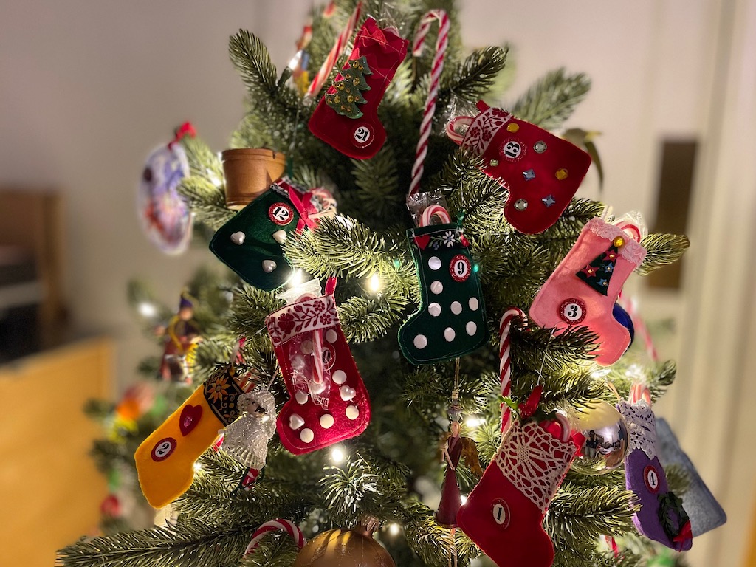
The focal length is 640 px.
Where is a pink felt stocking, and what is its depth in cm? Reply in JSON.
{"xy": [590, 288], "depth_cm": 49.0}
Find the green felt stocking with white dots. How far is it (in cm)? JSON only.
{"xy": [443, 297], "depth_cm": 47.5}
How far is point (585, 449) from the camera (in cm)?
45.6
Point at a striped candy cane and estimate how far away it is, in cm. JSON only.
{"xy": [433, 88], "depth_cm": 52.2}
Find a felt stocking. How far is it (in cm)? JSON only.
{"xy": [317, 376], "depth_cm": 46.3}
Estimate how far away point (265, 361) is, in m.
0.486
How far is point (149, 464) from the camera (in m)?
0.467
